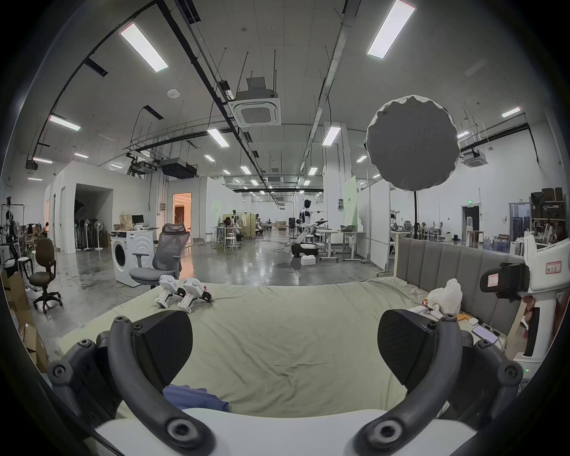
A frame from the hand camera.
Estimate how far from the lens the point at 386,282 is.
[a] 1.13 meters
[b] 0.67 meters
-> a
If I drew a straight line from the point at 145,274 to the point at 219,133, how long would it be?
[a] 10.56 meters
[b] 4.06 meters
[c] 6.55 meters
-> b
Estimate the real-world distance between the point at 373,346 and the point at 187,138.
[a] 27.48 meters
[b] 6.25 meters
[c] 57.63 meters
[d] 13.10 meters
-> b
